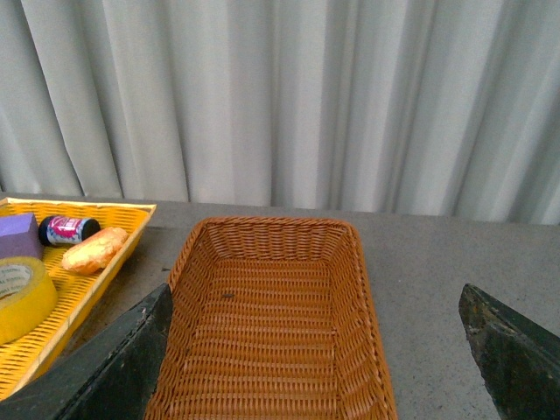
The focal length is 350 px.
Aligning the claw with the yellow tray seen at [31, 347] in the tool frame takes 300 mm left and 268 mm down.
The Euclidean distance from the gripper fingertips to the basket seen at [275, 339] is 331 mm.
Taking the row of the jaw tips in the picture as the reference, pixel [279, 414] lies below it.
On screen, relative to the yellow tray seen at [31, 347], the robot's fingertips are higher.
